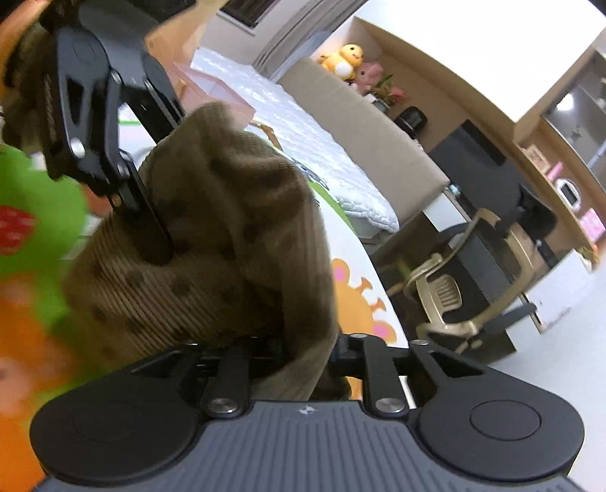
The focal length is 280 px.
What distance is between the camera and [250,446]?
0.044m

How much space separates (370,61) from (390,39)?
0.445 m

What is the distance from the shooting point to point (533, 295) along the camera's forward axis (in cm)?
115.3

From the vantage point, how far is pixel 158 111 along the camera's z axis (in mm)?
149

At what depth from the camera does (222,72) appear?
41.71 inches

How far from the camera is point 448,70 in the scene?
1270 millimetres

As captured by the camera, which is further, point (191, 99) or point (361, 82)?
point (361, 82)

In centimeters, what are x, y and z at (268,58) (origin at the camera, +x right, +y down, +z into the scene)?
(-36.9, -192.3, 221.8)

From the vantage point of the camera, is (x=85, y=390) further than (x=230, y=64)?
No

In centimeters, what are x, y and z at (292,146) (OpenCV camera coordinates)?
(-4.9, -38.1, 92.0)

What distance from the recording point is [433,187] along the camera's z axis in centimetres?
131.4

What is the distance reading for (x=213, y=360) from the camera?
8.2 centimetres

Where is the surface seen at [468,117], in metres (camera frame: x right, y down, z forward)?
(1.140, -0.989, 1.571)

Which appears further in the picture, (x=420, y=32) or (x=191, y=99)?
(x=420, y=32)

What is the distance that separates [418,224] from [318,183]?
1.005 meters

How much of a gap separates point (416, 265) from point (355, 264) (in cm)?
113.9

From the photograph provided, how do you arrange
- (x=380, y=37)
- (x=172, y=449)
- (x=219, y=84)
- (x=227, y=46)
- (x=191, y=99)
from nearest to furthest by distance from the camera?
(x=172, y=449), (x=191, y=99), (x=219, y=84), (x=380, y=37), (x=227, y=46)

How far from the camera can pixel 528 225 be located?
86.2cm

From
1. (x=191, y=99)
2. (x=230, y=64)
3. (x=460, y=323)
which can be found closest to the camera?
(x=191, y=99)

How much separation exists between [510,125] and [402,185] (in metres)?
0.777

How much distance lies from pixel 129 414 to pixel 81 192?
0.293 meters

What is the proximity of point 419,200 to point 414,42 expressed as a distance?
1120mm

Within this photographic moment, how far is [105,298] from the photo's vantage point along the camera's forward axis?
0.389 feet
